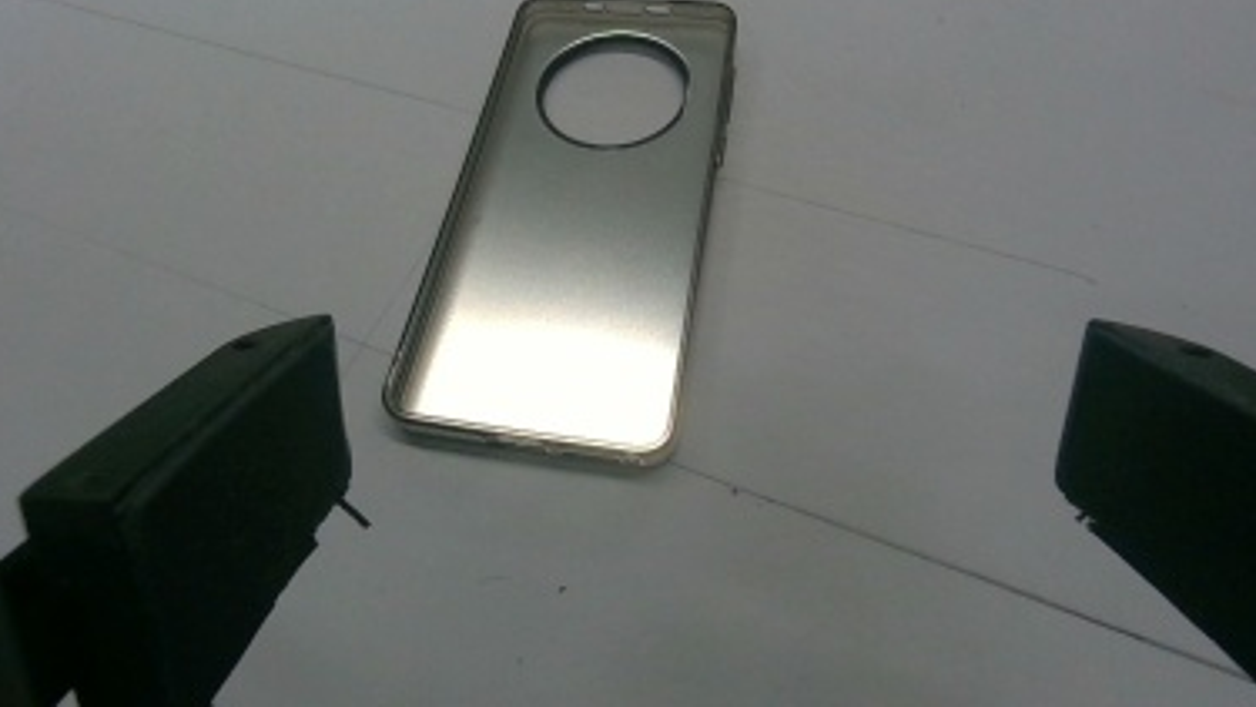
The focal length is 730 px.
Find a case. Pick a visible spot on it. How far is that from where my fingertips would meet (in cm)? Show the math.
Where the fingertips would meet: at (689, 346), depth: about 11.2 cm
Case: at (571, 239), depth: about 22.6 cm
Forward = object depth - fingertip depth = 22.6 - 11.2 = 11.4 cm
Right of the fingertips: about -2.8 cm
Down from the fingertips: about -2.6 cm
Total distance = sqrt(forward^2 + right^2 + down^2) = sqrt(11.4^2 + (-2.8)^2 + (-2.6)^2) = 12.0 cm
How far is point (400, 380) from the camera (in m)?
0.205
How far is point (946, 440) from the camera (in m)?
0.186
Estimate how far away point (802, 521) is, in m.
0.179
